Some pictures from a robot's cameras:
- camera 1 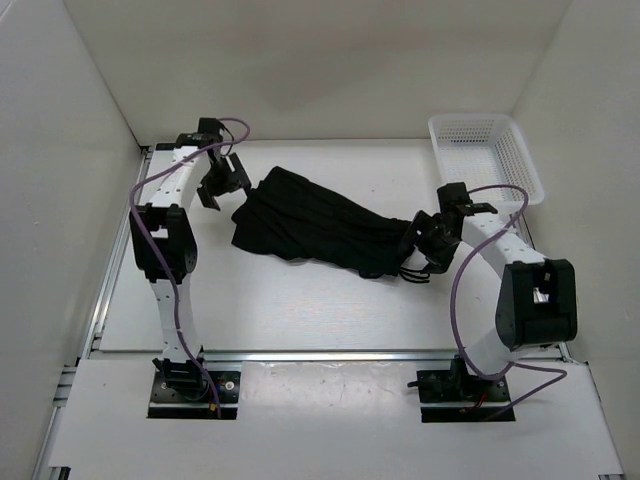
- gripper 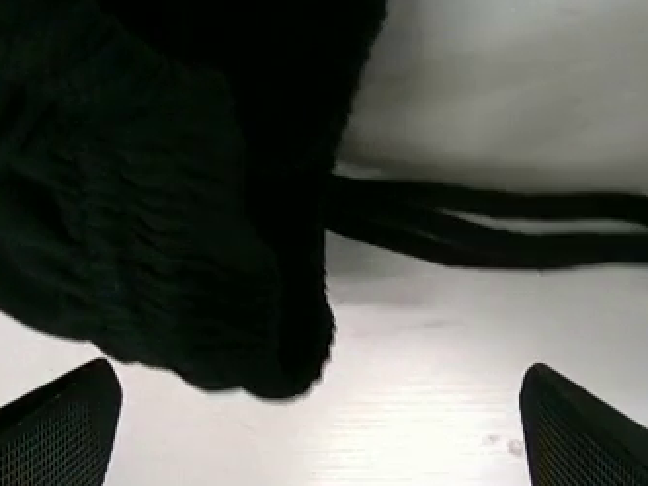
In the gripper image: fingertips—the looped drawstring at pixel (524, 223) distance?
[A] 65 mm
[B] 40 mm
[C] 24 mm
A
